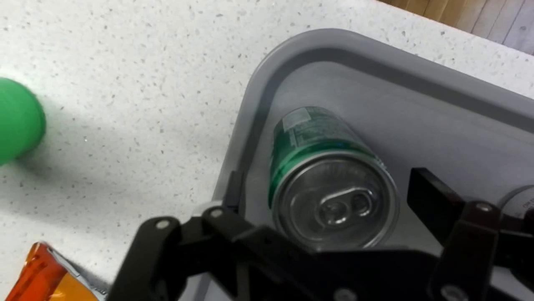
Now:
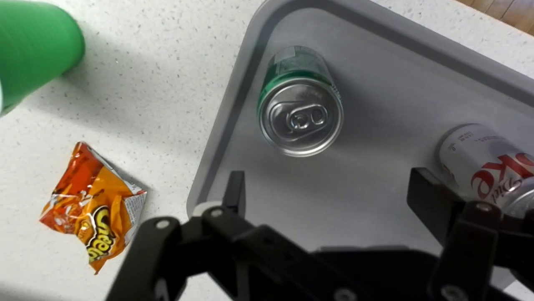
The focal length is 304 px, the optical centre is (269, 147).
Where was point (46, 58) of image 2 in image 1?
out of view
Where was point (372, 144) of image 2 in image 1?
[411, 219]
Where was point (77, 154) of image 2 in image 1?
[33, 260]
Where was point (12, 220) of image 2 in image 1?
out of view
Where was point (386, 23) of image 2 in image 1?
[417, 72]
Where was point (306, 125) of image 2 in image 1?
[344, 218]
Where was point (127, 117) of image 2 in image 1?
[99, 206]
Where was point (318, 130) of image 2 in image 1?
[362, 222]
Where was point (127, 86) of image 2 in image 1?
[98, 168]
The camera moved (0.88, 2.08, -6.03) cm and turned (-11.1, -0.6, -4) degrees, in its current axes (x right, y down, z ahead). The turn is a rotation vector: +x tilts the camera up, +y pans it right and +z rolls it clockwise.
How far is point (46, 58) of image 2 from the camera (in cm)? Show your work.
In image 1: out of view, so can't triangulate
Estimated depth ~ 22.7 cm
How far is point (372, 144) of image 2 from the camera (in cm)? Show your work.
In image 1: (411, 219)
Lens distortion: small
Without the rotation = (411, 219) rotated by (11.1, 0.6, 4) degrees = (407, 169)
Disparity in x = 407 - 372 = 35 px
Pixels from centre = 407 - 269 = 138 px
Depth = (focal length * move right - pixels from centre * move ahead) / disparity = (304 * 0.88 - 138 * (-6.03)) / 35 = (267.52 - (-832.14)) / 35 = 1099.66 / 35 = 31.4 cm
